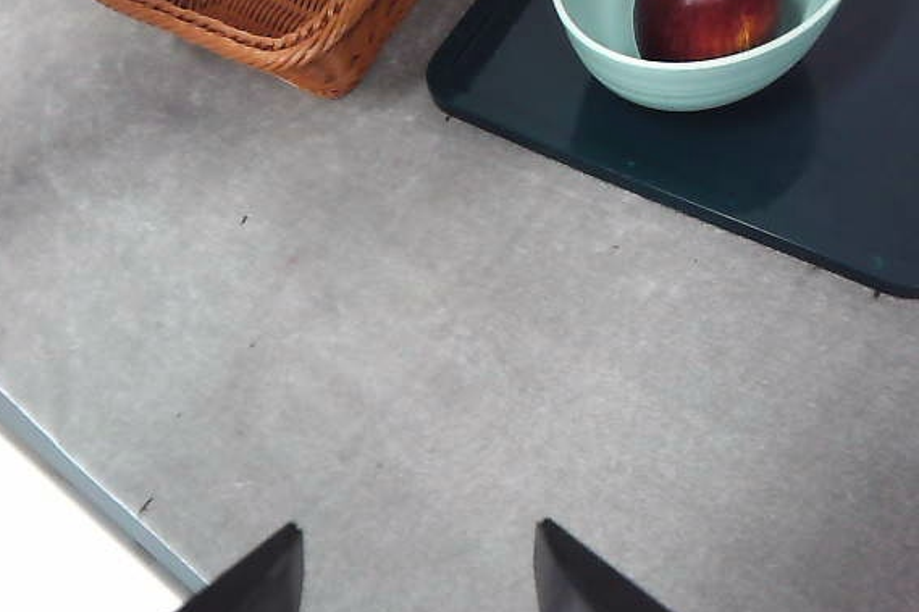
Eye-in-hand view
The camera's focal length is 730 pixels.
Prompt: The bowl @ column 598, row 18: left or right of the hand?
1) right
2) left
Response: 1) right

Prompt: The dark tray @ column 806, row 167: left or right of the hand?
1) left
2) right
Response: 2) right

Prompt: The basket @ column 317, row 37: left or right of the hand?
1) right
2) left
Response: 2) left

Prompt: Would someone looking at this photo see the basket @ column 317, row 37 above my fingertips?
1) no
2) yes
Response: 2) yes

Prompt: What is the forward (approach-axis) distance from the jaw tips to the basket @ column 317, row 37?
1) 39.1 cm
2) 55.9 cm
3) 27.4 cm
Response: 3) 27.4 cm

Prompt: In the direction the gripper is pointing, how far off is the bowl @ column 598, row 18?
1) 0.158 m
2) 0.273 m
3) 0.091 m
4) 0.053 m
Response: 2) 0.273 m

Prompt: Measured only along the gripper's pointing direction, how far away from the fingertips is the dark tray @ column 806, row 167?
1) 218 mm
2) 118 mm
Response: 1) 218 mm

